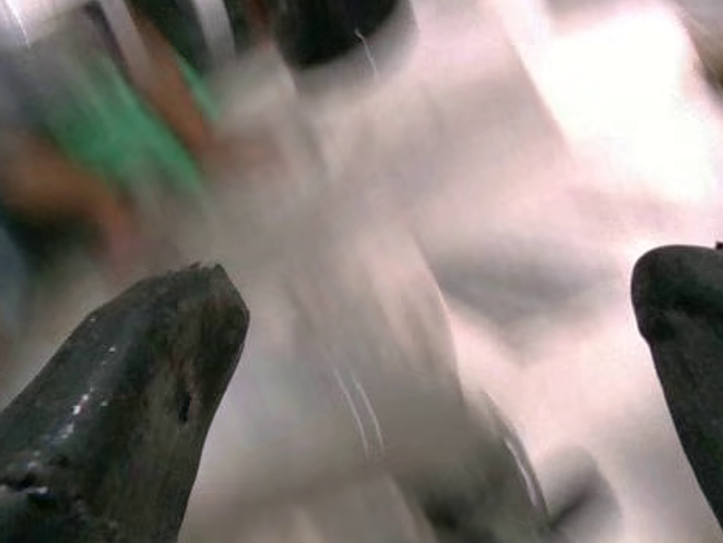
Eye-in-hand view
Operator: distance from the spot at <540, 341> to the spot at <136, 529>? In centimeters, please. Tell me briefly.
Robot: Estimated: 88.6 centimeters.
Operator: closer one? the spot at <558, 395> / the spot at <143, 490>
Tell me briefly.
Robot: It's the spot at <143, 490>.
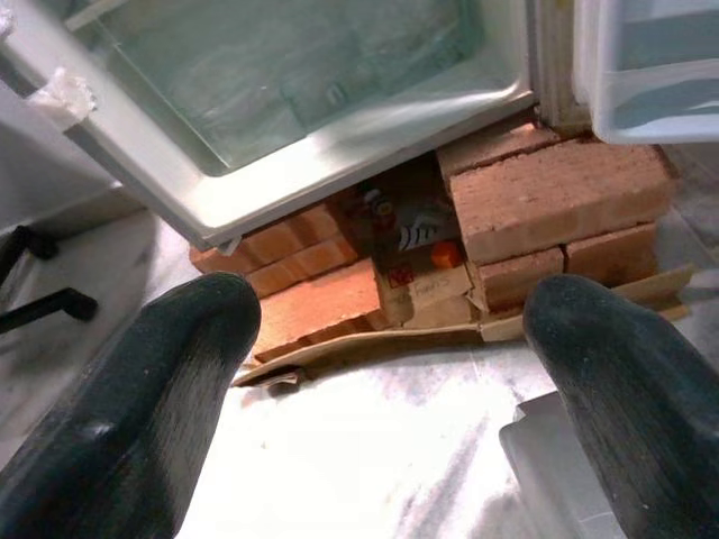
Operator: distance from the spot at <572, 36> to the spot at <196, 421>? In centimeters, please. Tell me briefly.
Robot: Estimated: 44.2 centimeters.
Operator: closer one? the spot at <364, 520> / the spot at <572, 36>
Tell me briefly.
Robot: It's the spot at <572, 36>.
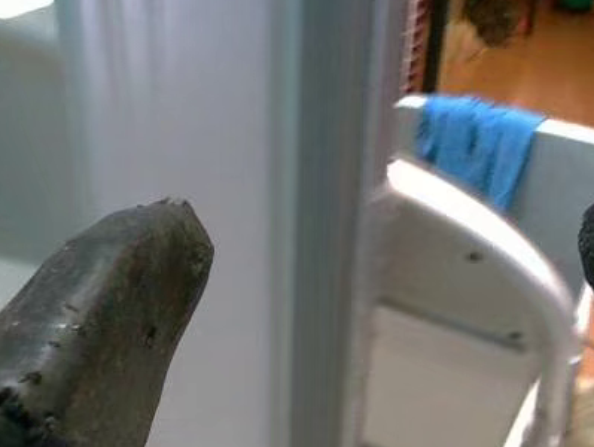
Operator: distance from the spot at <225, 15> to the spot at <380, 154>? In centimeters, please. Tell me briefly.
Robot: Estimated: 7.9 centimeters.
Operator: closer one? the spot at <310, 377> / the spot at <225, 15>
Tell me briefly.
Robot: It's the spot at <225, 15>.
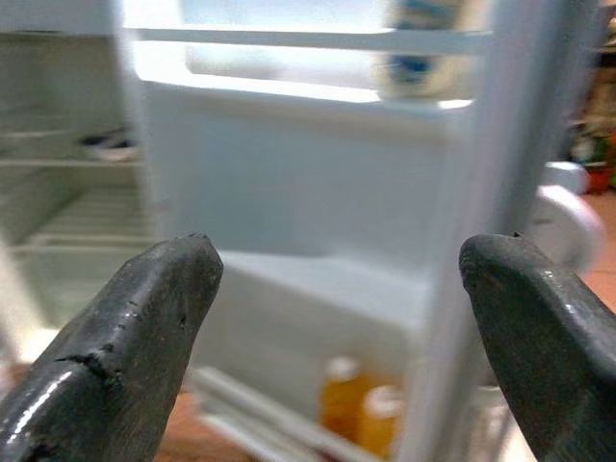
Operator: distance from the spot at <557, 52> to the spot at <571, 64>? In centimeters, please. Tell me briefly.
Robot: Estimated: 1.0 centimeters.
Operator: closer one? the spot at <571, 64> / the spot at <390, 111>
Tell me briefly.
Robot: It's the spot at <571, 64>.
